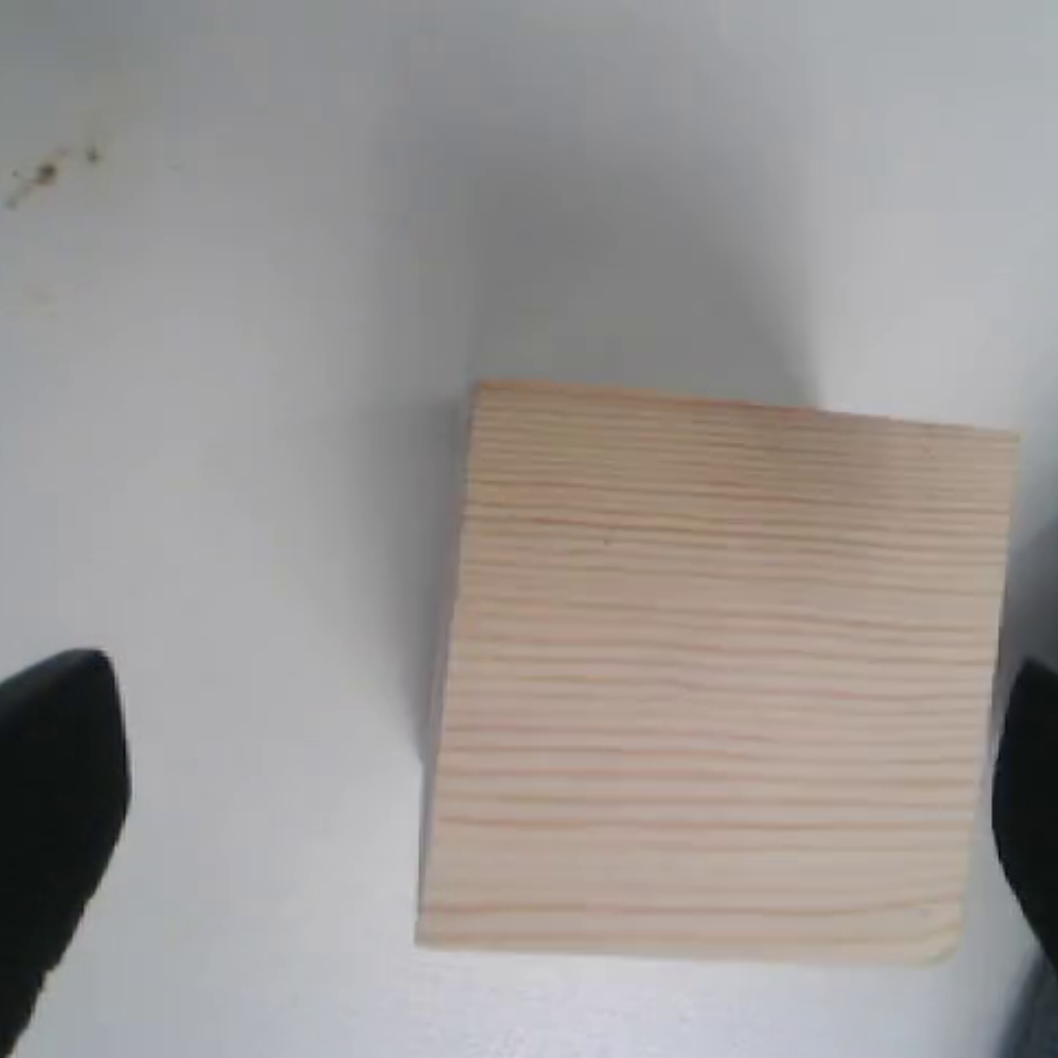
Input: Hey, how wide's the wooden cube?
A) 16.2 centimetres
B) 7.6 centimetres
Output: B) 7.6 centimetres
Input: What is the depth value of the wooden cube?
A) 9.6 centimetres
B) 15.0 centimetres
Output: B) 15.0 centimetres
